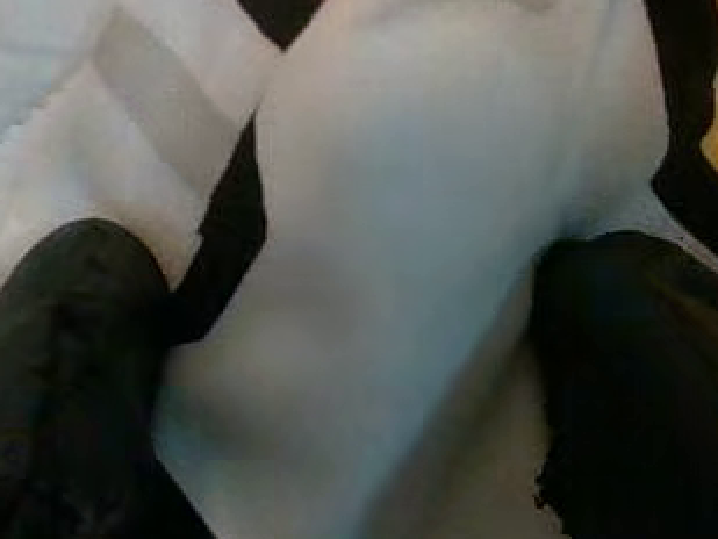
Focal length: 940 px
The vector from the blanket at (x=393, y=152) to pixel (x=145, y=196) has a length of 3 cm.
From the lens, the blanket at (x=393, y=152) is about 8 cm away.
Measured point to point, pixel (x=605, y=233) and pixel (x=187, y=345) are 4 cm apart.
By my estimate, pixel (x=698, y=300) is 8 cm from the camera.
The 3D distance between pixel (x=549, y=347) and pixel (x=695, y=108) comes to 3 cm.
The distance between the camera and pixel (x=549, y=347) comes out to 9 cm.
